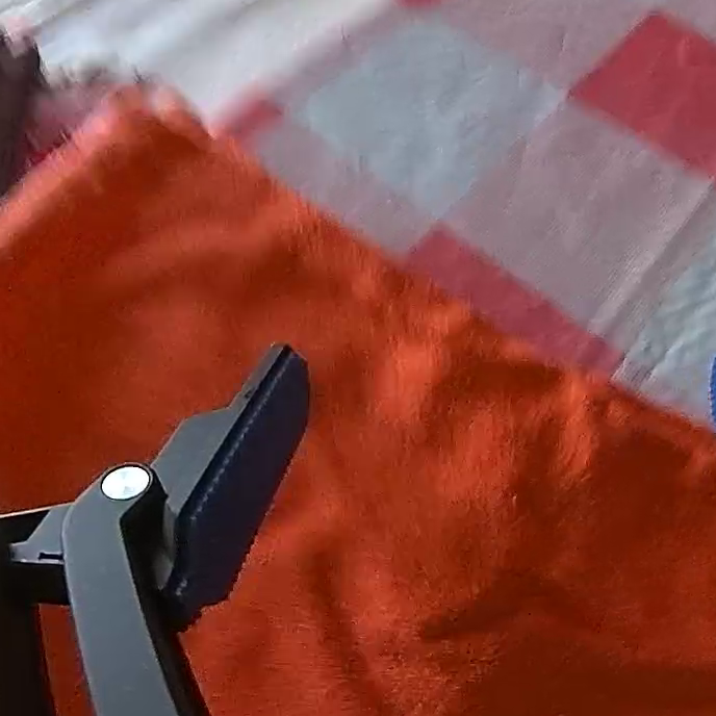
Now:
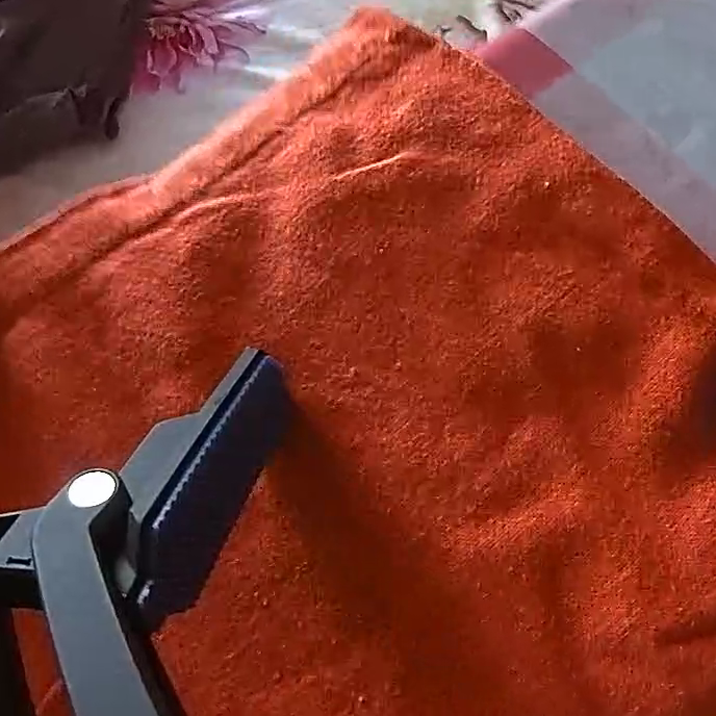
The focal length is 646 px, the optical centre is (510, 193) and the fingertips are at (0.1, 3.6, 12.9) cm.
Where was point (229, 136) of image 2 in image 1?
[17, 225]
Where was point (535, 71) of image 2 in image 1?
[255, 119]
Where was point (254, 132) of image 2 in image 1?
[35, 217]
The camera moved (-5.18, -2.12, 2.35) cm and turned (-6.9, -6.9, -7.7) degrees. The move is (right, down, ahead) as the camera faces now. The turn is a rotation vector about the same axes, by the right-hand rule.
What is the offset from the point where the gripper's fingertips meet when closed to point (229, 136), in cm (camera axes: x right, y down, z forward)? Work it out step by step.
In image 1: (17, 225)
Lens distortion: too large to triangulate
Depth by eye ≈ 14.1 cm
Right of the camera ≈ -6.6 cm
Down from the camera ≈ -1.3 cm
Offset = (right, down, depth) − fingertips = (-6.6, -1.3, 14.1) − (0.1, 3.6, 12.9) = (-6.7, -4.9, 1.2) cm
Between the fingers? no
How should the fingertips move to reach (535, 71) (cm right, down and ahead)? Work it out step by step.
In image 1: (255, 119)
Lens distortion: too large to triangulate
Depth by eye ≈ 15.4 cm
Right of the camera = (x − centre x) × depth ÷ focal length = (535 − 510) × 15.4 ÷ 646 = 0.6 cm
Down from the camera = (y − centre y) × depth ÷ focal length = (71 − 193) × 15.4 ÷ 646 = -2.9 cm
Offset = (right, down, depth) − fingertips = (0.6, -2.9, 15.4) − (0.1, 3.6, 12.9) = (0.5, -6.5, 2.5) cm
Between the fingers? no
